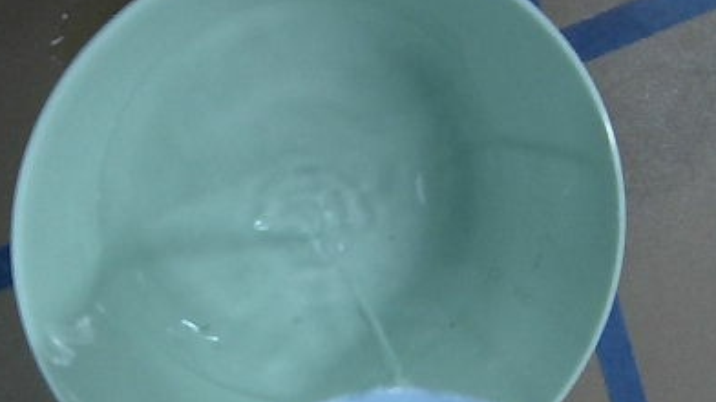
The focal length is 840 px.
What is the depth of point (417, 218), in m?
0.202
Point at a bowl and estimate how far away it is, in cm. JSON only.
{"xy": [320, 174], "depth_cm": 19.7}
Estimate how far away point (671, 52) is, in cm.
20.9
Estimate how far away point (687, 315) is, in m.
0.228
